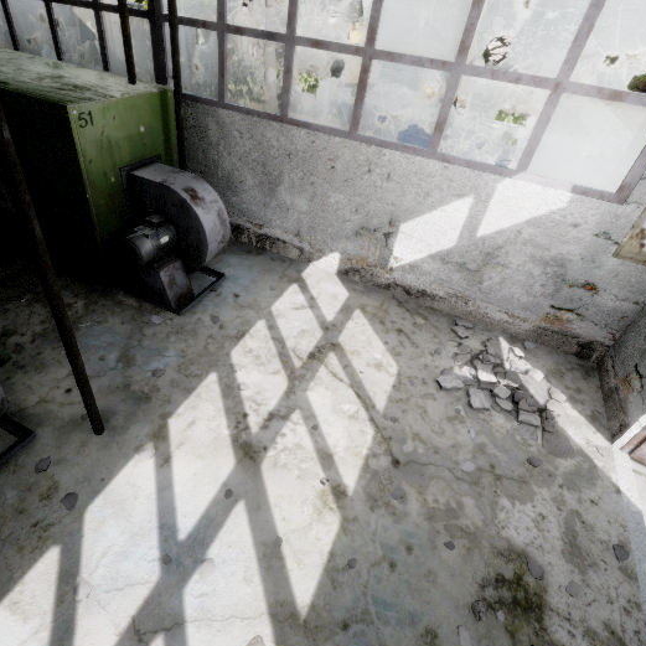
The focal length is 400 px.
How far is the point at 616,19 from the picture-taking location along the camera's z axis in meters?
8.96

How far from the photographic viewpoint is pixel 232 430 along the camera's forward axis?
5019mm

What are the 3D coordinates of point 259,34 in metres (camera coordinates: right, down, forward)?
(-1.04, -4.68, 6.18)

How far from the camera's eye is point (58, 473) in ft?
14.0

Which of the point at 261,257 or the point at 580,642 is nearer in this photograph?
the point at 580,642

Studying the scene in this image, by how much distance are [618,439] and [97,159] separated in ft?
27.0

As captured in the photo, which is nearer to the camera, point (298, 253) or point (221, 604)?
point (221, 604)

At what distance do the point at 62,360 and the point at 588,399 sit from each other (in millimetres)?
7871

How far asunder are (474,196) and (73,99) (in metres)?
5.94

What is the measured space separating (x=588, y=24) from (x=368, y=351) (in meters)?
5.01

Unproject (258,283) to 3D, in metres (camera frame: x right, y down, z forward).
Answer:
(-1.26, -0.78, 7.52)

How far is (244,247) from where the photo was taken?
8.45m

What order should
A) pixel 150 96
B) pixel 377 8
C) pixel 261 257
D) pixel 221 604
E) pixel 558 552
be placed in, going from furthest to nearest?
pixel 261 257 → pixel 150 96 → pixel 377 8 → pixel 558 552 → pixel 221 604

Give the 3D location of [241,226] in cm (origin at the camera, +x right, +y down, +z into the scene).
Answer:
(-180, -211, 841)

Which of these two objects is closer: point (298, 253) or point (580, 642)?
point (580, 642)

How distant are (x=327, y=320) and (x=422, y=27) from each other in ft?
25.5

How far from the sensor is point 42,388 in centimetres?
501

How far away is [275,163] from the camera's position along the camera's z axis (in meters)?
7.29

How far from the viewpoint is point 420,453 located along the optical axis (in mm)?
5247

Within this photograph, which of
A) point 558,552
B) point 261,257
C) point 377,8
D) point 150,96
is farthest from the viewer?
point 261,257

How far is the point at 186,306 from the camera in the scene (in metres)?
6.55

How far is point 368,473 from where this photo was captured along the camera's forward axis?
16.1ft

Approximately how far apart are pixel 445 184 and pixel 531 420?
3.76m
